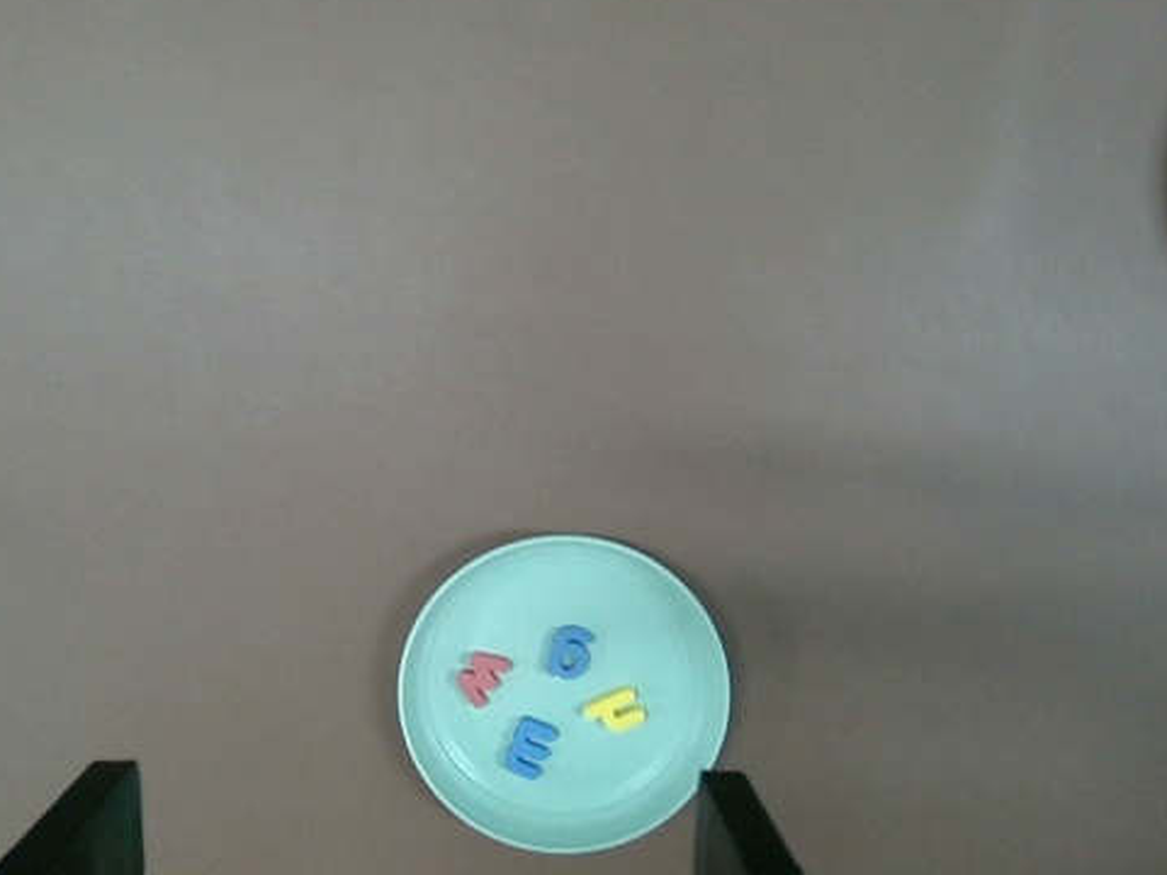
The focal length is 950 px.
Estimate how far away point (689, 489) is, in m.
0.577
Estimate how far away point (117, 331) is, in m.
0.571
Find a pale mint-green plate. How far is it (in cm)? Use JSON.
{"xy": [596, 788], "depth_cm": 59.3}
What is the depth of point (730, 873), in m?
0.129
